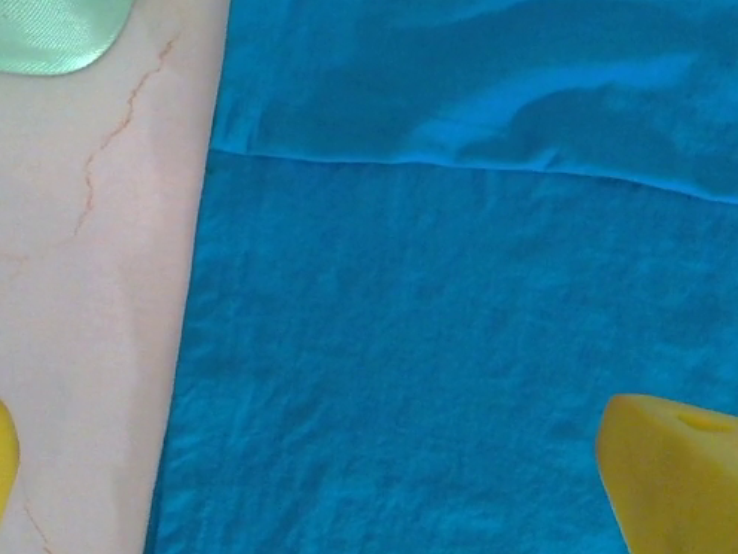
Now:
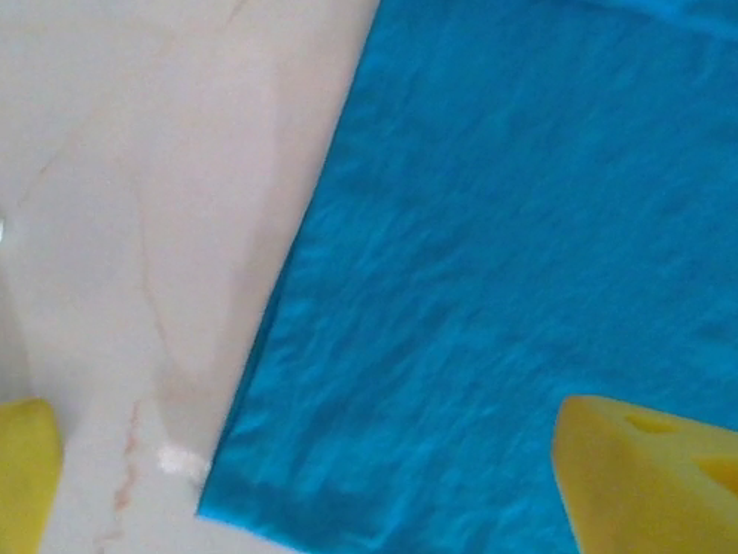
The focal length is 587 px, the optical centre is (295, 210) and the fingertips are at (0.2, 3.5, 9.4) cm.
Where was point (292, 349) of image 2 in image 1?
[183, 543]
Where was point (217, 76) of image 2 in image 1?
[70, 287]
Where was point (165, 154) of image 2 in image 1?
[32, 369]
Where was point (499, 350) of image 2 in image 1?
[381, 495]
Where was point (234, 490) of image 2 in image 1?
out of view
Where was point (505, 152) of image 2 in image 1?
[340, 307]
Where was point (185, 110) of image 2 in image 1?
[45, 324]
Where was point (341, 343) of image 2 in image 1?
[230, 525]
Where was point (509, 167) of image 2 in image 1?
[348, 319]
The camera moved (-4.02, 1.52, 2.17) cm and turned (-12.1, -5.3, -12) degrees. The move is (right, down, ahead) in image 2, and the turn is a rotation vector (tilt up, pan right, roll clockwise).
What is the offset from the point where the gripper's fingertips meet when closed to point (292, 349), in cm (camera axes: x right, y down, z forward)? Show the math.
In image 1: (183, 543)
Lens distortion: small
Without the rotation = (183, 543) rotated by (12.1, 5.3, 12) degrees = (198, 370)
Disparity in x = 198 - 292 = -94 px
Pixels from centre = 198 - 295 = -97 px
Depth = (focal length * move right - pixels from centre * move ahead) / disparity = (587 * (-4.02) - (-97) * 2.17) / (-94) = (-2359.74 - (-210.49)) / (-94) = -2149.25 / (-94) = 22.9 cm
Right of the camera = (x - centre x) * depth / focal length = (292 - 295) * 22.9 / 587 = -0.1 cm
Down from the camera = (y - centre y) * depth / focal length = (349 - 210) * 22.9 / 587 = 5.4 cm
Offset = (right, down, depth) - fingertips = (-0.1, 5.4, 22.9) - (0.2, 3.5, 9.4) = (-0.3, 1.9, 13.5) cm
If I closed now, would that point be between the fingertips? no
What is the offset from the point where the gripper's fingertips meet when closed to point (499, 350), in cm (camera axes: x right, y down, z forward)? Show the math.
In image 1: (381, 495)
Lens distortion: small
Without the rotation = (381, 495) rotated by (12.1, 5.3, 12) degrees = (383, 373)
Disparity in x = 383 - 499 = -116 px
Pixels from centre = 383 - 295 = 88 px
Depth = (focal length * move right - pixels from centre * move ahead) / disparity = (587 * (-4.02) - 88 * 2.17) / (-116) = (-2359.74 - 190.96) / (-116) = -2550.7 / (-116) = 22.0 cm
Right of the camera = (x - centre x) * depth / focal length = (499 - 295) * 22.0 / 587 = 7.6 cm
Down from the camera = (y - centre y) * depth / focal length = (350 - 210) * 22.0 / 587 = 5.2 cm
Offset = (right, down, depth) - fingertips = (7.6, 5.2, 22.0) - (0.2, 3.5, 9.4) = (7.4, 1.7, 12.6) cm
If I closed now, would that point be between the fingertips? no
